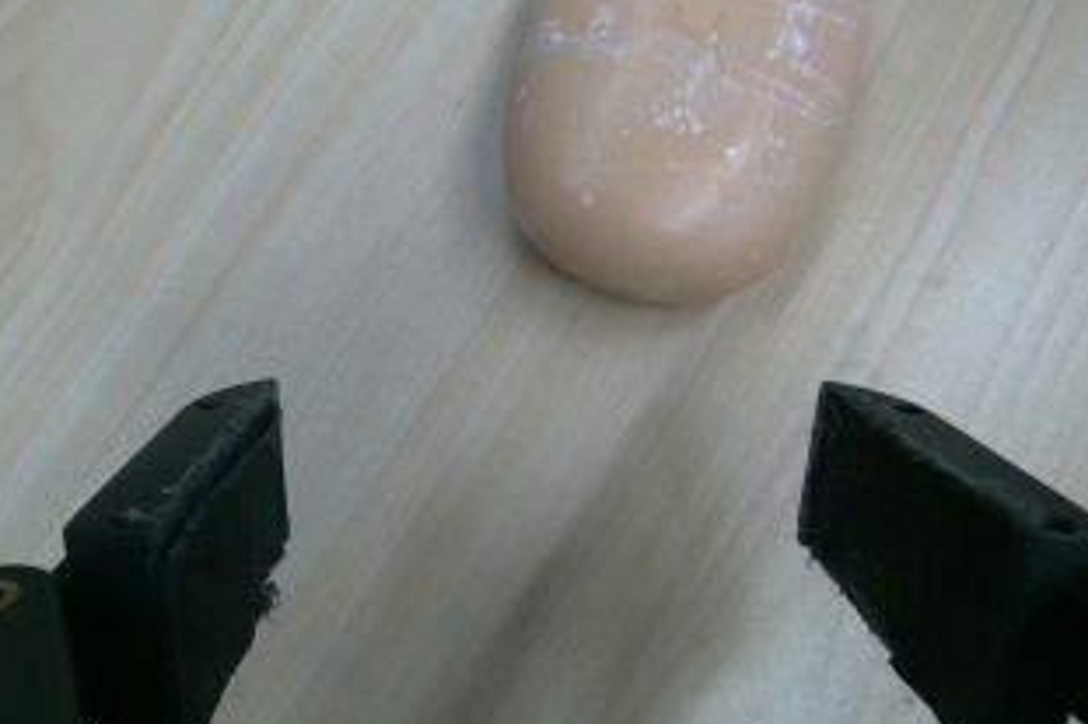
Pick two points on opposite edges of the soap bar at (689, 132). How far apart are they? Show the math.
Real size ~ 5.6 cm
Edge pixels: (505, 132), (844, 132)
Size in the image = 844 - 505 = 339 px
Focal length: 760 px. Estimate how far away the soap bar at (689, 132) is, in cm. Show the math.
Distance = focal length * real size / size in the image = 760 * 5.6 / 339 = 12.6 cm
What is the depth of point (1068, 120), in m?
0.146
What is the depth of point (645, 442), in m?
0.138
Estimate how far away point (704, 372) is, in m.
0.139
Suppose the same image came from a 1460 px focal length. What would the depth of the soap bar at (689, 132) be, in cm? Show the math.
Distance = focal length * real size / size in the image = 1460 * 5.6 / 339 = 24.1 cm
